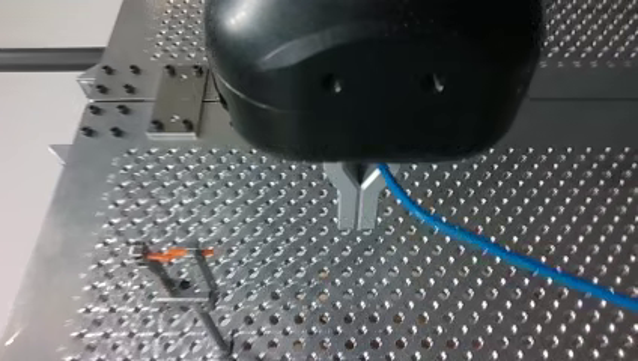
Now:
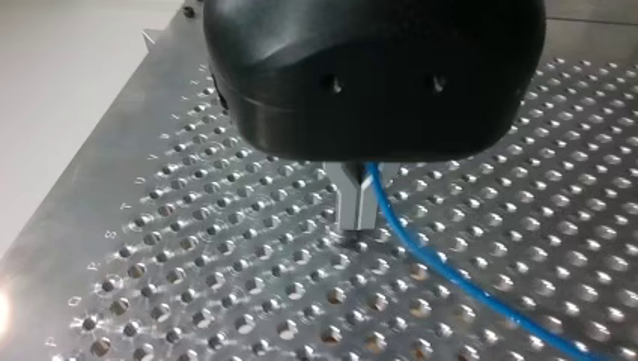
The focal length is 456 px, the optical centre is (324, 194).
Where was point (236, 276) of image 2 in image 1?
out of view
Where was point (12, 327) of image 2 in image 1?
out of view
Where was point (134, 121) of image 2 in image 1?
[56, 263]
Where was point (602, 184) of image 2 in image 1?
[404, 274]
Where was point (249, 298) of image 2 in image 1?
out of view
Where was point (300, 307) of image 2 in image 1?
out of view
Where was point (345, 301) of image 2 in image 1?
out of view
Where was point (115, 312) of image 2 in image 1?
out of view
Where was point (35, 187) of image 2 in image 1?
out of view
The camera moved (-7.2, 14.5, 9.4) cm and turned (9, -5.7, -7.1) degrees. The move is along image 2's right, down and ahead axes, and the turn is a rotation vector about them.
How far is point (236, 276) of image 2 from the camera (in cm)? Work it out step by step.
Same point in image 1: out of view, so can't triangulate
Depth ≈ 22.9 cm
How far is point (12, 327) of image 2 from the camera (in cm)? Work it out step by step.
Same point in image 1: out of view, so can't triangulate
Depth ≈ 21.0 cm
